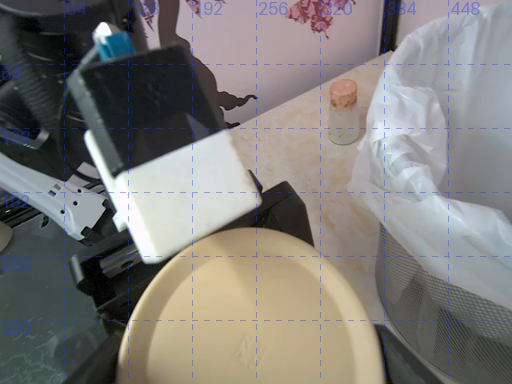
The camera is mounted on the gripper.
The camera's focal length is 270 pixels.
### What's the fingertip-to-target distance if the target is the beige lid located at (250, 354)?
approx. 23 millimeters

